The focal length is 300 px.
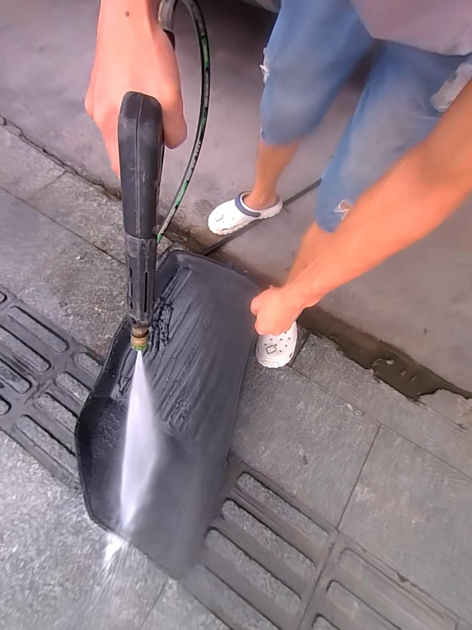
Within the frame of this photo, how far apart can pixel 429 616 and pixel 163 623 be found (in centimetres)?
61.1

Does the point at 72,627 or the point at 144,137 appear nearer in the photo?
the point at 144,137

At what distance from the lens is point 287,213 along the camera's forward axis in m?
1.12

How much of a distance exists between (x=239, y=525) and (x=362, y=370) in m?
0.56

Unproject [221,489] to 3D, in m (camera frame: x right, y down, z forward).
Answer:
(-0.038, 0.452, 0.769)

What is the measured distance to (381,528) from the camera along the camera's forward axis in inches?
29.56

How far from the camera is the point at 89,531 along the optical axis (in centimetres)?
73.2

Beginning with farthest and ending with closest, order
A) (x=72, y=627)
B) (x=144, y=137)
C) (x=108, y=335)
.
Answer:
(x=108, y=335) > (x=72, y=627) > (x=144, y=137)

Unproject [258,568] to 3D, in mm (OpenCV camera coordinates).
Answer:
(53, 611, 715)

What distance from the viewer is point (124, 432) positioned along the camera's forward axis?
0.84 meters

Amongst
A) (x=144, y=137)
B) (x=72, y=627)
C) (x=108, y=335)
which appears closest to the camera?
(x=144, y=137)

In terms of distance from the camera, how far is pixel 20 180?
1.19m

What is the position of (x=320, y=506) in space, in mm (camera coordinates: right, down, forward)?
(220, 495, 767)

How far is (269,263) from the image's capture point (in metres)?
1.05

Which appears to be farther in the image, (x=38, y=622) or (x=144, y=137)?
(x=38, y=622)

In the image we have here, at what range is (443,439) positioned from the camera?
85.1 cm

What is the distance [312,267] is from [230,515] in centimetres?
68.0

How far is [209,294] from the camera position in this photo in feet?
2.95

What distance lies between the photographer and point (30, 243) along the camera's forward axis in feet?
3.58

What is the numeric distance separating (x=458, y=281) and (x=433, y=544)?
817 millimetres

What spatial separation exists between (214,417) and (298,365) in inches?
12.36

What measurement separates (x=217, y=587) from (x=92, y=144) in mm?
1583

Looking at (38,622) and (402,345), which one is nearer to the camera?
(38,622)
